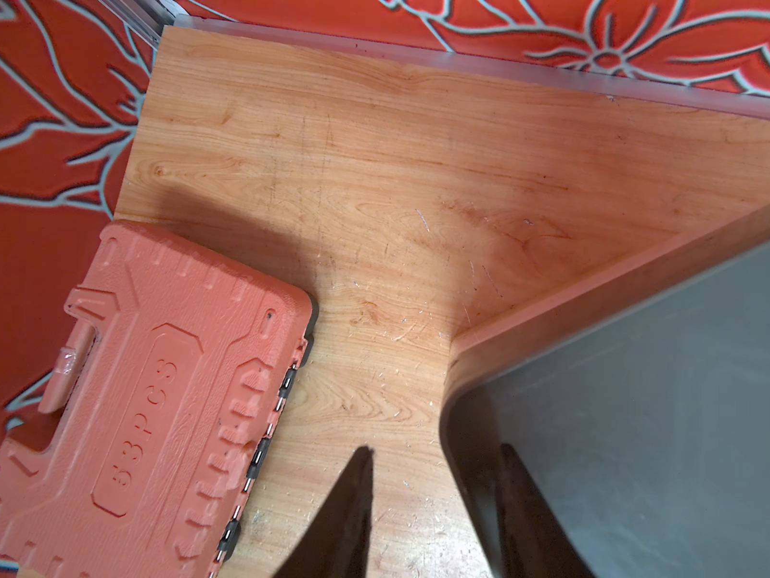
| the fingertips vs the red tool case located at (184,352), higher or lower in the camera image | lower |
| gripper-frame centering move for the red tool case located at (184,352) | left by 20 centimeters, down by 8 centimeters |
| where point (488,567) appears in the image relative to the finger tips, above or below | below |
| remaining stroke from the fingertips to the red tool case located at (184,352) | 15 centimeters |
